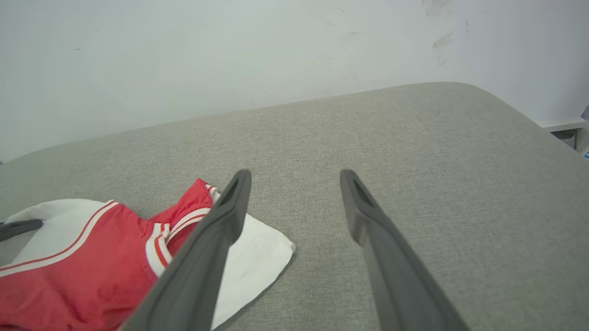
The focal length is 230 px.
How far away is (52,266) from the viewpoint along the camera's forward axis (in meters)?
0.209

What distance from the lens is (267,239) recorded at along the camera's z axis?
8.10 inches

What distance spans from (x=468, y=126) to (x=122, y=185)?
0.481m

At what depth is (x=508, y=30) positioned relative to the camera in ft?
1.589

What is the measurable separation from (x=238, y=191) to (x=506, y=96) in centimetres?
81.0

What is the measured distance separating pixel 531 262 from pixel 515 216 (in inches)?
1.73

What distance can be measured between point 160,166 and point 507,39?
781 millimetres

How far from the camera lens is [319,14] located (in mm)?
469

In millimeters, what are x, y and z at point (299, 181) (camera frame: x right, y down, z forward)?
(7, 21, 255)

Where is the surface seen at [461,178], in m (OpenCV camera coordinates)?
(0.178, 0.017, 0.231)

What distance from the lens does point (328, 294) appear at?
17.2 cm

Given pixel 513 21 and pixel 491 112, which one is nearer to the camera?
pixel 491 112

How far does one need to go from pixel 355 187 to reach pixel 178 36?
568 millimetres

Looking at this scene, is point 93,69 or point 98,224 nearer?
point 98,224

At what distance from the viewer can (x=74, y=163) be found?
1.258 ft

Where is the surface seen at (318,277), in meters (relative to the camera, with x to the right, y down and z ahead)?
(0.021, 0.094, 0.181)

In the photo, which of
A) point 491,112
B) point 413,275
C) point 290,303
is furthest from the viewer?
point 491,112

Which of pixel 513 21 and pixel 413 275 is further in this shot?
pixel 513 21

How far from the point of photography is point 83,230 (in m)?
0.234

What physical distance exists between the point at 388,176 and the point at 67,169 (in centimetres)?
51.3

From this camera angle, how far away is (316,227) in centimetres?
21.1

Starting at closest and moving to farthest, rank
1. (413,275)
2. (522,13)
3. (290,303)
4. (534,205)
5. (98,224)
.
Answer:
(413,275) < (290,303) < (534,205) < (98,224) < (522,13)

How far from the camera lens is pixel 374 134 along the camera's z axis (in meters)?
0.303
